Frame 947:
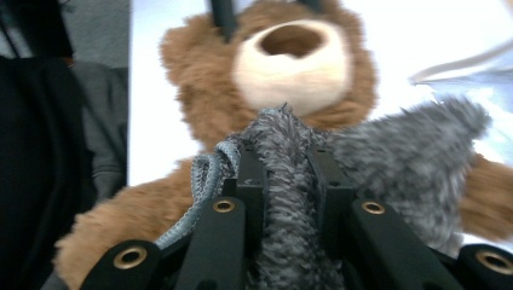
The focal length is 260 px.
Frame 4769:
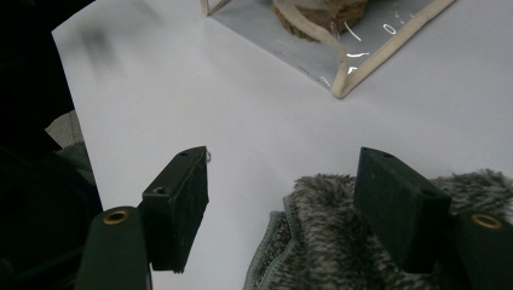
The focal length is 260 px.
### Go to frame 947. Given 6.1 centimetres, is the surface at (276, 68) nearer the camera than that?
nope

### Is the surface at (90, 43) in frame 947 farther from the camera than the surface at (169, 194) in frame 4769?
yep

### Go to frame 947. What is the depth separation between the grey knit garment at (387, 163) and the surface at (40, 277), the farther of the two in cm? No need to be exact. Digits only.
15

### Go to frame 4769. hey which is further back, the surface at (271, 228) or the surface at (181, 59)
surface at (181, 59)

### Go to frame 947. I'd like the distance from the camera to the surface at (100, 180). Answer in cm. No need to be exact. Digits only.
29

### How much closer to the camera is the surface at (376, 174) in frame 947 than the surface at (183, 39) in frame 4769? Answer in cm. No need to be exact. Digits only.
24

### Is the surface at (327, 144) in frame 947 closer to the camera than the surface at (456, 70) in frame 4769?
yep

